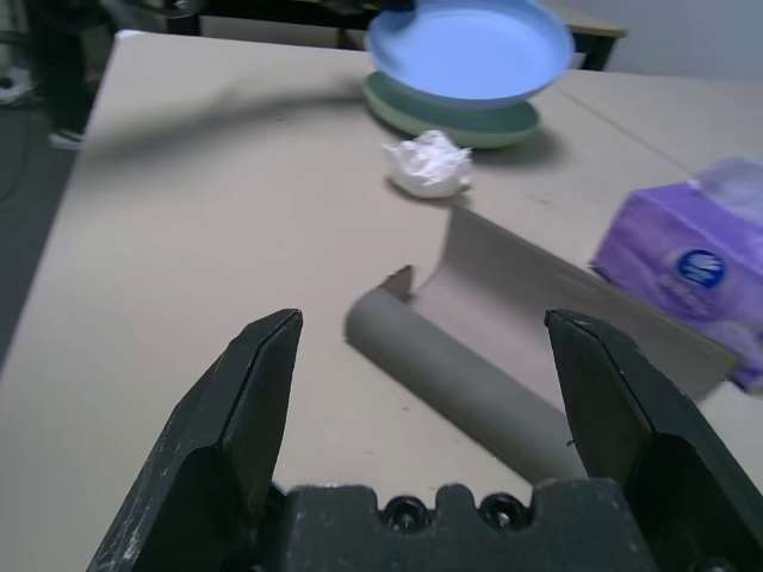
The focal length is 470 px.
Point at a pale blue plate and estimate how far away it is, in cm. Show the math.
Location: (465, 54)
Edge pixels: (371, 54), (571, 54)
Size in the image = 571 - 371 = 200 px
Actual size ≈ 18.3 cm
Depth = focal length * actual size / size in the image = 470 * 18.3 / 200 = 43.0 cm
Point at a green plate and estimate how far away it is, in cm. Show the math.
Location: (470, 128)
Edge pixels: (367, 98), (531, 131)
Size in the image = sqrt((531 - 367)^2 + (131 - 98)^2) = 167 px
Actual size ≈ 16.5 cm
Depth = focal length * actual size / size in the image = 470 * 16.5 / 167 = 46.4 cm
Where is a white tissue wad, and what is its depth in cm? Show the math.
Location: (430, 167)
Edge pixels: (390, 176), (468, 156)
Size in the image = sqrt((468 - 390)^2 + (176 - 156)^2) = 81 px
Actual size ≈ 6.2 cm
Depth = focal length * actual size / size in the image = 470 * 6.2 / 81 = 36.0 cm
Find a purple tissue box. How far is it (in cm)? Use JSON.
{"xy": [674, 249], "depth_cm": 28.7}
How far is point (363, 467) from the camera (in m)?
0.19
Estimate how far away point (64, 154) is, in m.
1.60
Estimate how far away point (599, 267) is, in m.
0.33
